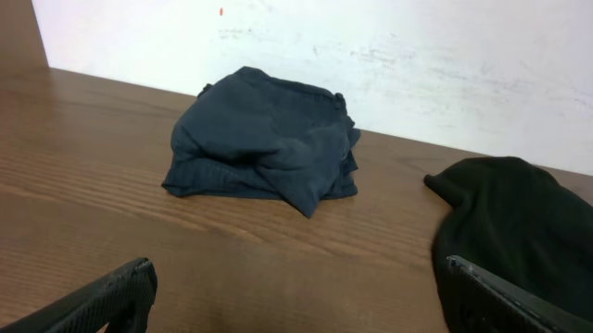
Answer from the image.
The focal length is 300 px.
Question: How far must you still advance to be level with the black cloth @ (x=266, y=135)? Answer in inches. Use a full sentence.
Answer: Depth-wise, along the approach, the black cloth @ (x=266, y=135) lies in front of the fingers by 10.1 inches.

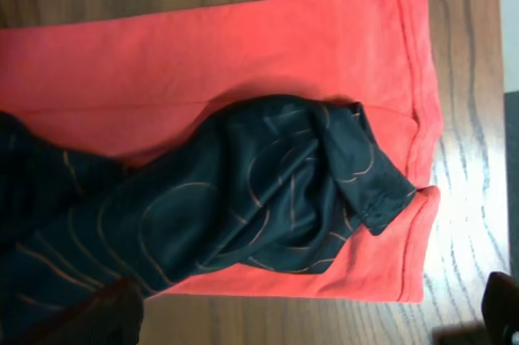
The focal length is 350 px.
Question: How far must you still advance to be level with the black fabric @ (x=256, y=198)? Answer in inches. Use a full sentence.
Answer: Depth-wise, along the approach, the black fabric @ (x=256, y=198) lies in front of the fingers by 4.5 inches.

